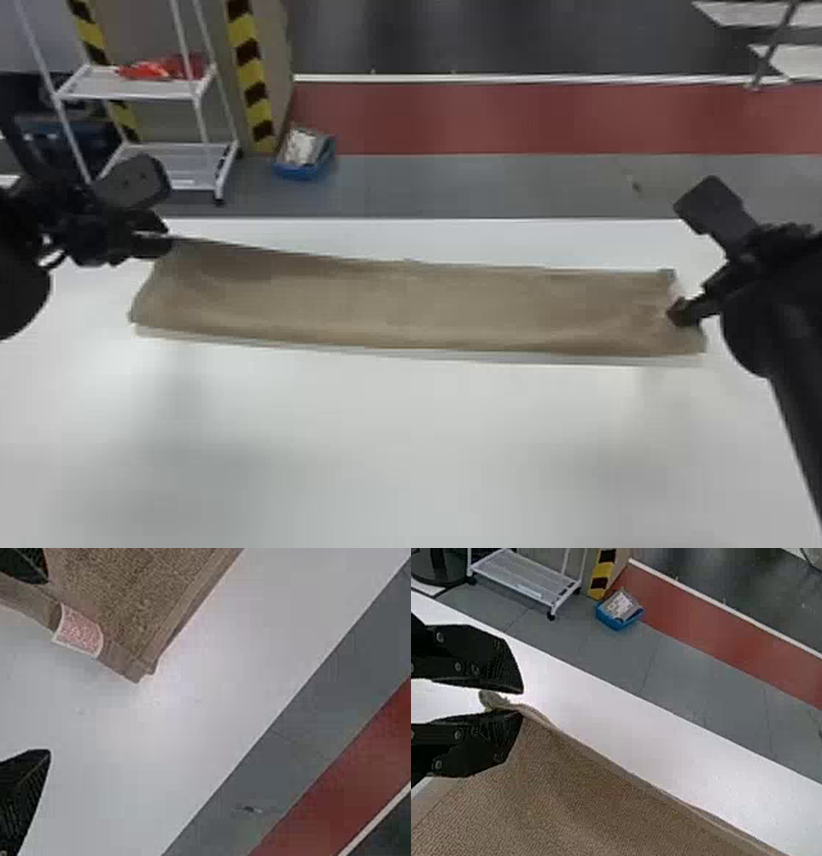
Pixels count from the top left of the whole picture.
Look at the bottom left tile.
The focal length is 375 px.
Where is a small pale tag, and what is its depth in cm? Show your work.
Pixel: (79, 633)
Endpoints: (73, 649), (85, 617)
Size in pixels = √((85 - 73)² + (649 - 617)²) = 34 px
Real size ≈ 1.9 cm
Distance from the camera = focal length × real size / size in pixels = 375 × 1.9 / 34 = 21.0 cm
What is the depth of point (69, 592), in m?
0.216
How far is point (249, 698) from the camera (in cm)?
31.6
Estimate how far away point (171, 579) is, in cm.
23.3
